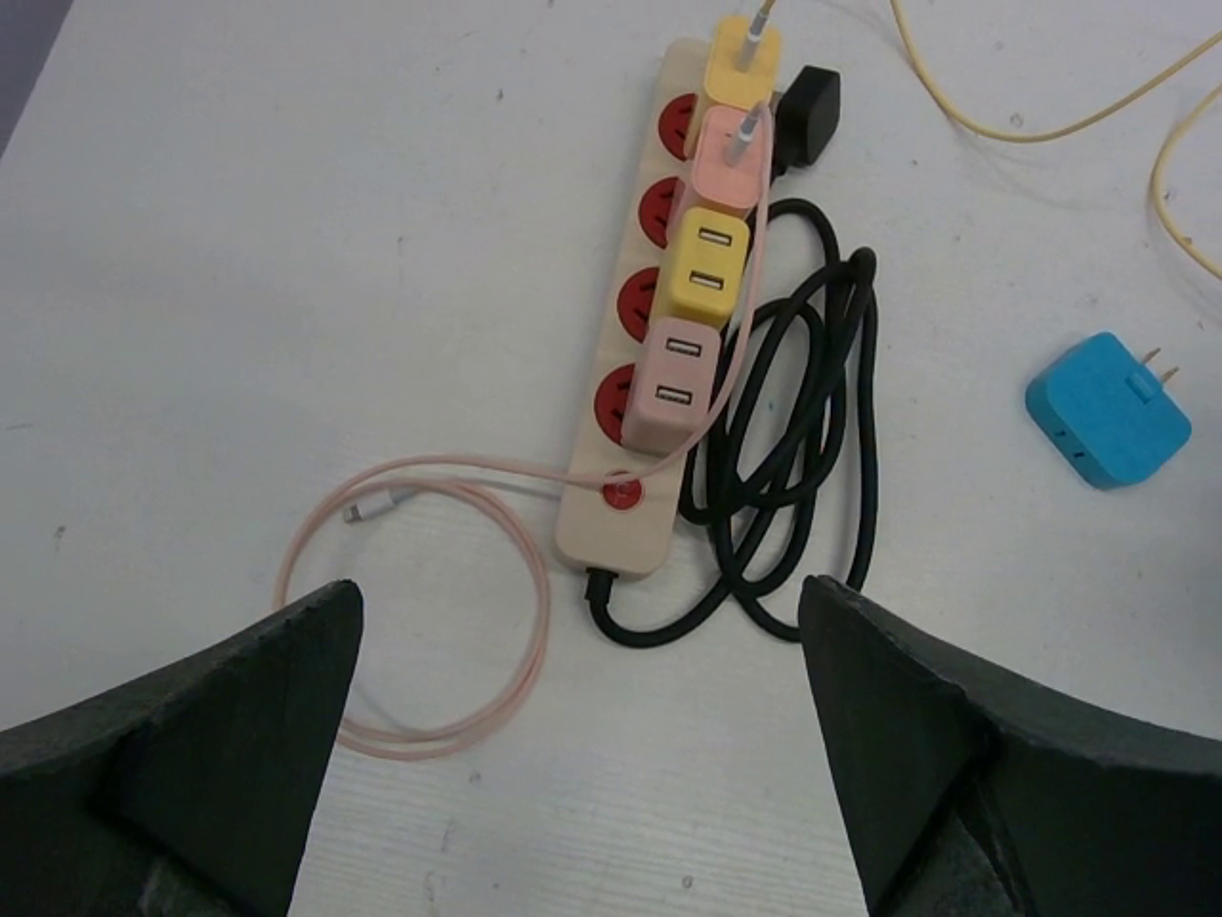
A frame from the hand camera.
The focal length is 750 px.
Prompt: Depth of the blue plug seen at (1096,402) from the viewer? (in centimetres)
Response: 33.8

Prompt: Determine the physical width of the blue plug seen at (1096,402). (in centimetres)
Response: 6.6

